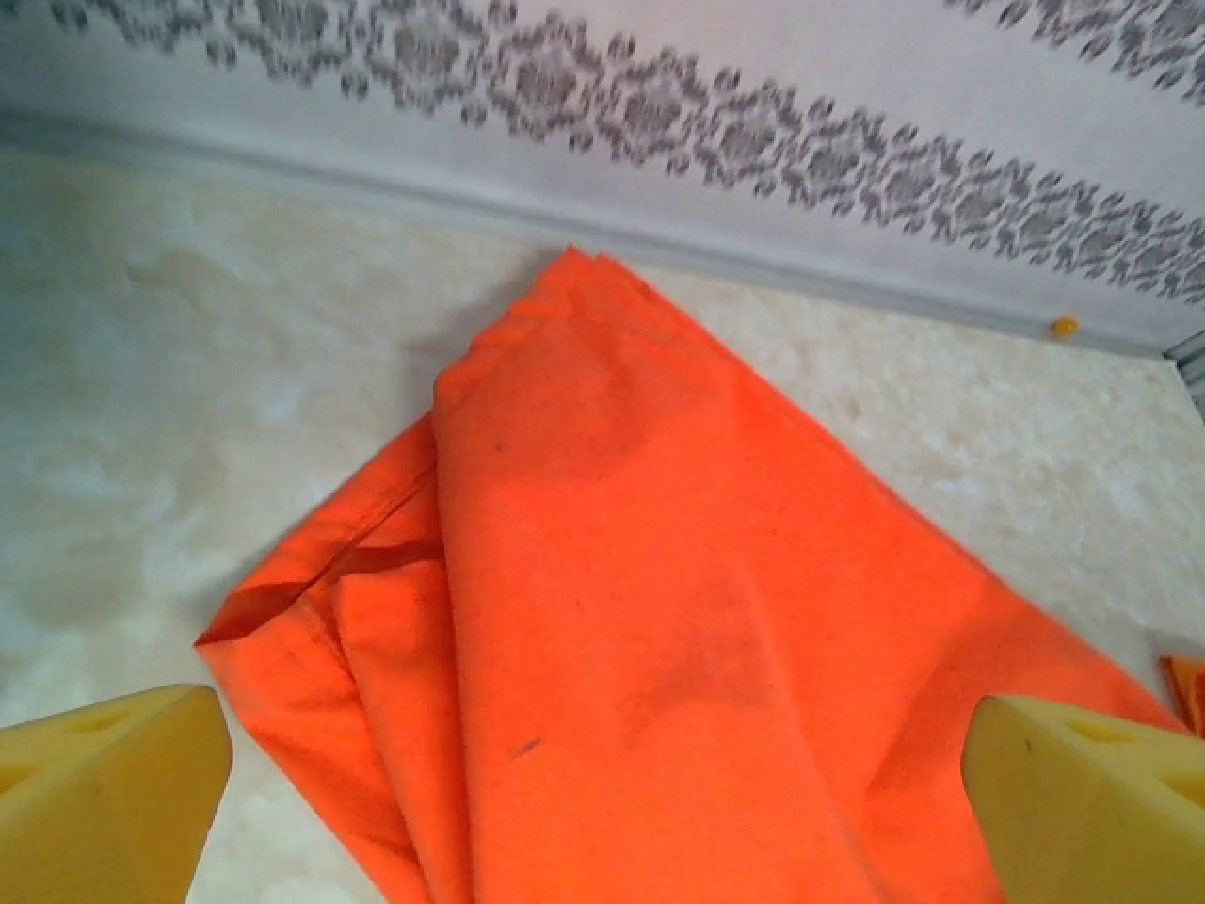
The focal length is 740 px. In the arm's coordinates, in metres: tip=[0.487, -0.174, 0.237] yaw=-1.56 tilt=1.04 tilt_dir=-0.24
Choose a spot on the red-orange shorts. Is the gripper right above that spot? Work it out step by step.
Red-orange shorts: pixel (661, 622)
Where the gripper would land: (364, 833)
Offset right in the picture ≈ 0.104 m
Offset up in the picture ≈ 0.080 m
Picture right, in the arm's axes = (cos(yaw), sin(yaw)) = (cos(-1.56), sin(-1.56)) = (0.011, -1.000)
Picture up, in the arm's axes = (-sin(yaw), cos(yaw)) = (1.000, 0.011)
Move = offset right × picture right + offset up × picture up = 0.104 × (0.011, -1.000) + 0.080 × (1.000, 0.011) = (0.081, -0.103) m
Target = tip + move = (0.487, -0.174) + (0.081, -0.103) = (0.568, -0.277) m
Length of the move = √(0.081² + (-0.103)²) = 0.131 m
Lined up (within 0.02 m)? 0.131 ≥ 0.02, so no
